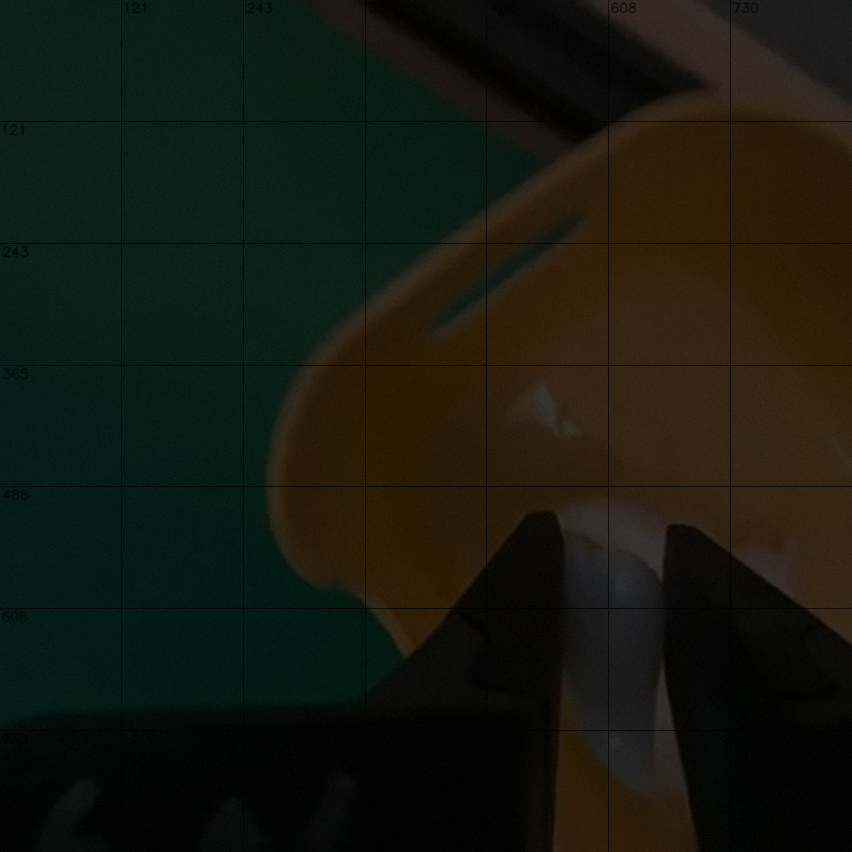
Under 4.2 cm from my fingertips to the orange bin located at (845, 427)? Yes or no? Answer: no
